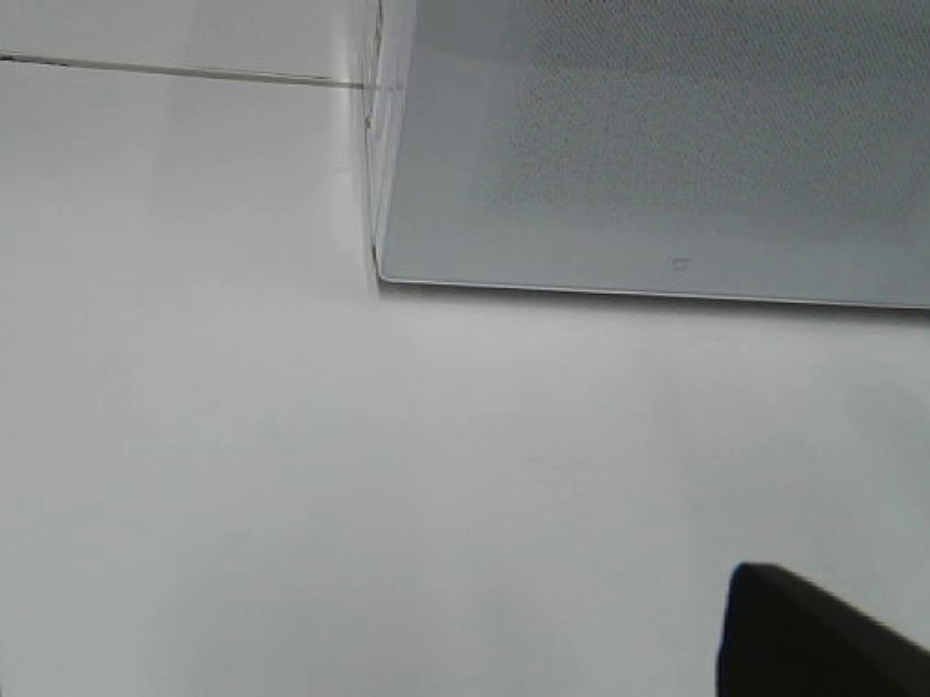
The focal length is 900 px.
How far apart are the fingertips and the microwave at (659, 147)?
41.9cm
